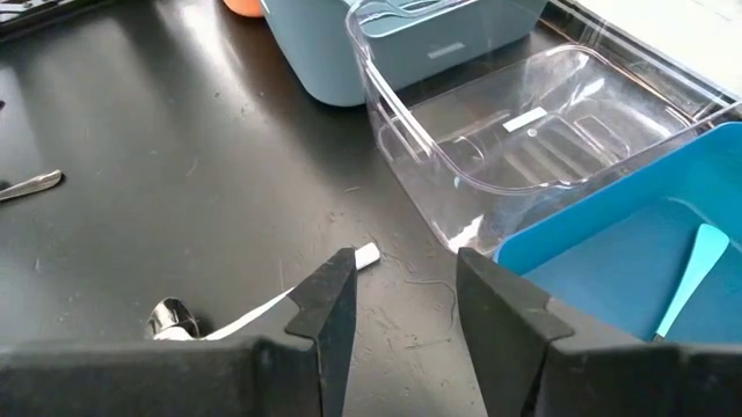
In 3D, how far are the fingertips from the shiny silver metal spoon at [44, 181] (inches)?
14.4in.
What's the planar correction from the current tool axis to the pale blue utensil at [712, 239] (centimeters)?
Right by 21.6cm, then down by 5.0cm.
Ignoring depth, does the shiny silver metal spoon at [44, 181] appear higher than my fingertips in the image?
Yes.
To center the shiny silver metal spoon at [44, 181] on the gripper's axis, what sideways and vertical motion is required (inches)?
Left by 11.5in, then down by 1.4in.
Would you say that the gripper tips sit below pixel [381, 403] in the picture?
No.
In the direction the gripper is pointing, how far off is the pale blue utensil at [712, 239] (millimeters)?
129mm.
